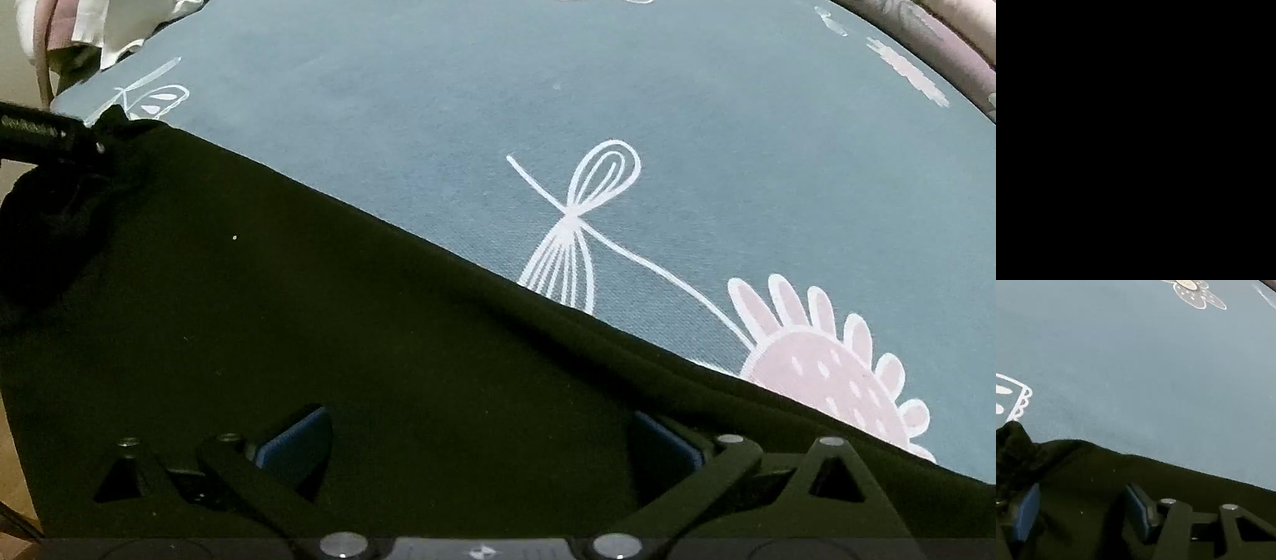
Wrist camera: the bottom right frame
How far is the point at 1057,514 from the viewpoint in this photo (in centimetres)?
15.0

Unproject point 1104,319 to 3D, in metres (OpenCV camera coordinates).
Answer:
(-0.032, -0.111, 0.300)

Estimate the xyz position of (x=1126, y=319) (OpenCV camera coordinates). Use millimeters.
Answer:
(-8, -115, 316)

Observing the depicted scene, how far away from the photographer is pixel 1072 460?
0.166 m

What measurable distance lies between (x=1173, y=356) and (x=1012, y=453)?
0.208 meters

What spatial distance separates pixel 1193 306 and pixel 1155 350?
178 millimetres

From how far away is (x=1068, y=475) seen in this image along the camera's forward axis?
160 mm

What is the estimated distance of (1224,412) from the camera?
0.280 meters

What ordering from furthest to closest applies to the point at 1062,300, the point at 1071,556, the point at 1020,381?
1. the point at 1062,300
2. the point at 1020,381
3. the point at 1071,556

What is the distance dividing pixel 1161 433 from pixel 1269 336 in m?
0.400

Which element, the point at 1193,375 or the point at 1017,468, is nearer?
the point at 1017,468

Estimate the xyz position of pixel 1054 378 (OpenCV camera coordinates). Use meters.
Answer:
(-0.065, -0.034, 0.222)

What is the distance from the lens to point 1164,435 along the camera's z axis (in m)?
0.230

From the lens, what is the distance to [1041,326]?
0.838ft

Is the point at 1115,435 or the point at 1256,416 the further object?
the point at 1256,416

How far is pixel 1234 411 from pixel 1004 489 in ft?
0.768

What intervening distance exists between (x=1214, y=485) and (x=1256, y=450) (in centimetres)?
8.8

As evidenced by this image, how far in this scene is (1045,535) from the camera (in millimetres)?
145

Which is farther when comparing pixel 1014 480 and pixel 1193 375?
pixel 1193 375

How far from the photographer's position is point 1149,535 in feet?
0.310

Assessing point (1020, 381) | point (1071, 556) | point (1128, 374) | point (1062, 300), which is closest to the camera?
point (1071, 556)

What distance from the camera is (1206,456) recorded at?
0.234m

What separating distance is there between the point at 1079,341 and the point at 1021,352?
2.35 inches
